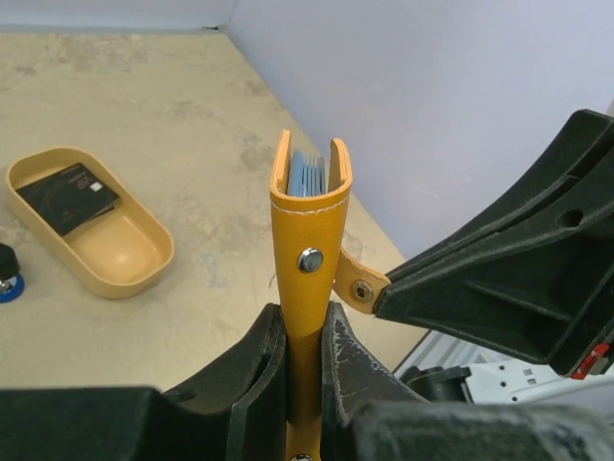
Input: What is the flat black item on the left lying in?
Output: Tray
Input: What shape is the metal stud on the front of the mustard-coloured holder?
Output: Round
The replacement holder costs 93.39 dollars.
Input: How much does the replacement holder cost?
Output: 93.39 dollars
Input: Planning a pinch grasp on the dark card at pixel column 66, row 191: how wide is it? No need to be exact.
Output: 8 cm
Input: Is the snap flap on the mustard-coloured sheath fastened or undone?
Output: Undone
